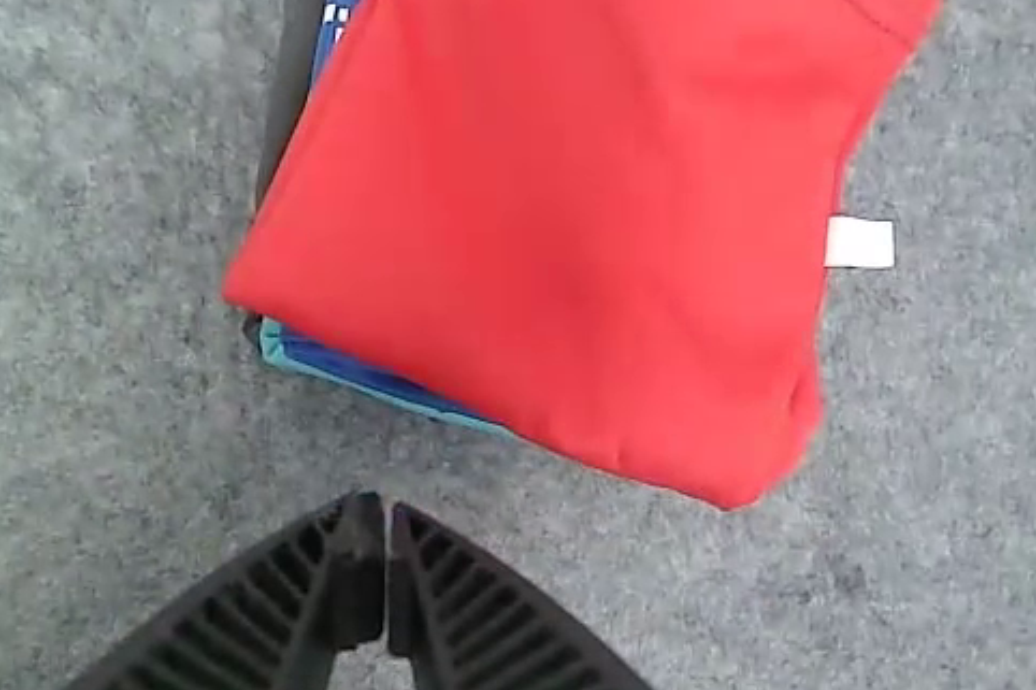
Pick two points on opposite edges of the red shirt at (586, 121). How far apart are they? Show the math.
Actual size ≈ 14.4 cm
Edges: (318, 38), (838, 199)
Apparent size = √((838 - 318)² + (199 - 38)²) = 544 px
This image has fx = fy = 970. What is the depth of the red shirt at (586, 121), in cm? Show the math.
Depth = focal length · actual size / apparent size = 970 · 14.4 / 544 = 25.7 cm
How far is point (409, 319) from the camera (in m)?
0.233
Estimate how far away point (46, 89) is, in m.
0.265
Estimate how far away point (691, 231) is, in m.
0.244
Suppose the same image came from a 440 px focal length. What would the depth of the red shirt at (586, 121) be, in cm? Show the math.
Depth = focal length · actual size / apparent size = 440 · 14.4 / 544 = 11.6 cm
